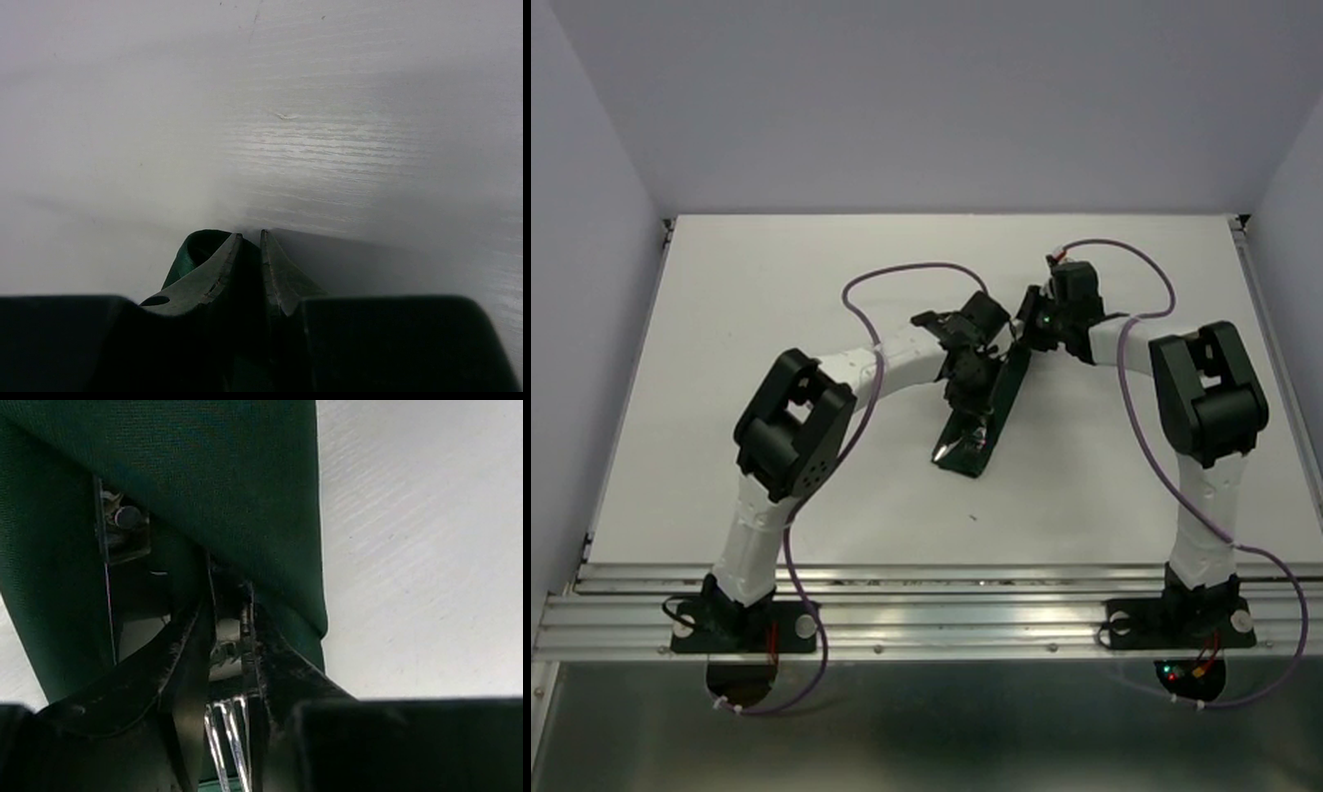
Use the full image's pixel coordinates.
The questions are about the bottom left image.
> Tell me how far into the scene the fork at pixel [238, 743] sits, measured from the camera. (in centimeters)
16.6 centimeters.
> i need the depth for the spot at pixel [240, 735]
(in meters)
0.165 meters.
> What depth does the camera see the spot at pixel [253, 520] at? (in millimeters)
137 millimeters.
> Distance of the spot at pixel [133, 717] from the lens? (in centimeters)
7.1 centimeters.
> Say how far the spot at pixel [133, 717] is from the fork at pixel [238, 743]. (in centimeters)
10.0 centimeters.
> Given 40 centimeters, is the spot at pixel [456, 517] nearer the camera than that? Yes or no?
Yes.
